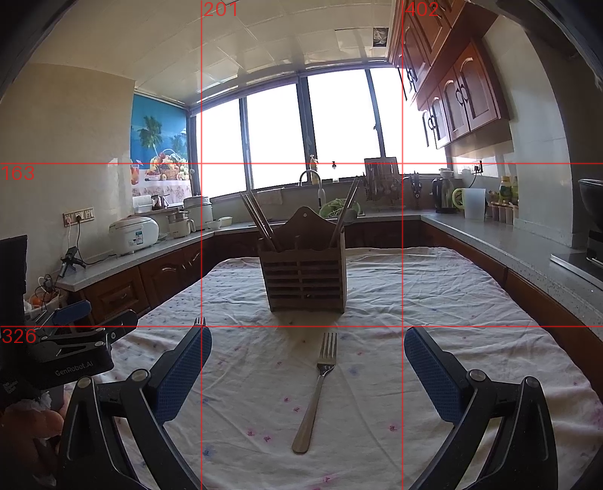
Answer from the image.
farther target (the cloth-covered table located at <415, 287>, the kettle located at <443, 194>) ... the kettle
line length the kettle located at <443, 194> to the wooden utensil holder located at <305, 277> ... 1.28 m
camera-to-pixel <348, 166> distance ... 1.97 m
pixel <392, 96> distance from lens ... 1.69 m
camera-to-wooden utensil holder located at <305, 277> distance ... 0.40 m
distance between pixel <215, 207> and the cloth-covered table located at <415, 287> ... 2.18 m
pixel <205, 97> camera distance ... 2.00 m
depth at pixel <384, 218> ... 1.34 m
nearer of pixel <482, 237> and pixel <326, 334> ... pixel <326, 334>
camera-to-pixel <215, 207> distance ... 2.21 m
